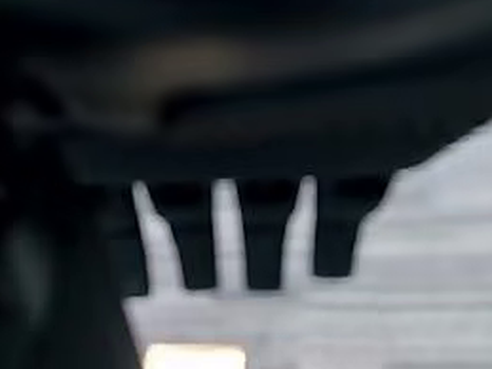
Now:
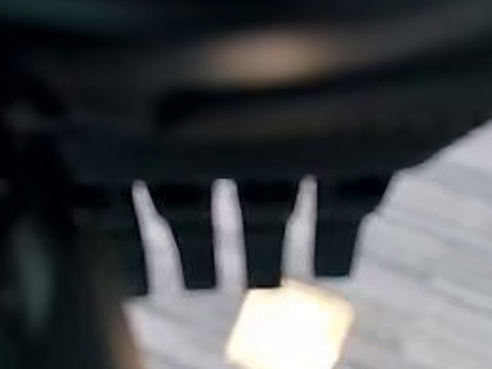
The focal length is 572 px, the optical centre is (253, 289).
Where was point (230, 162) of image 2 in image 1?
on the gripper
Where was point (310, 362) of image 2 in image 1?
out of view
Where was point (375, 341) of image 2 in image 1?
out of view
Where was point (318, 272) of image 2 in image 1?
on the gripper
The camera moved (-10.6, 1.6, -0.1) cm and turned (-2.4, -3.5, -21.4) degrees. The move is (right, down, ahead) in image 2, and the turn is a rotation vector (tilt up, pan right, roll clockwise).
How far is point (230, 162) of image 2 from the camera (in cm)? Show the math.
In image 1: it moves with the camera, so can't triangulate
Estimated depth ~ 6.9 cm
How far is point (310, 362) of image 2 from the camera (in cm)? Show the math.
In image 1: out of view, so can't triangulate
Estimated depth ~ 64.7 cm
